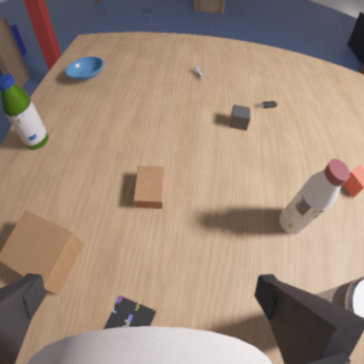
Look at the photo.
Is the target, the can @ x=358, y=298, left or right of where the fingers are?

Right

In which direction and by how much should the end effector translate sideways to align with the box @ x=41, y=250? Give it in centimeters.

14 cm to the left

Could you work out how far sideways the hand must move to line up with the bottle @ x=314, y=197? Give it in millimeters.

197 mm to the right

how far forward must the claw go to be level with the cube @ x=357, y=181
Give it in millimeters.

Roughly 240 mm

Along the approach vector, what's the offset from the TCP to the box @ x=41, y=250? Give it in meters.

Roughly 0.18 m

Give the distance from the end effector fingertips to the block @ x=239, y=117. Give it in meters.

Roughly 0.39 m

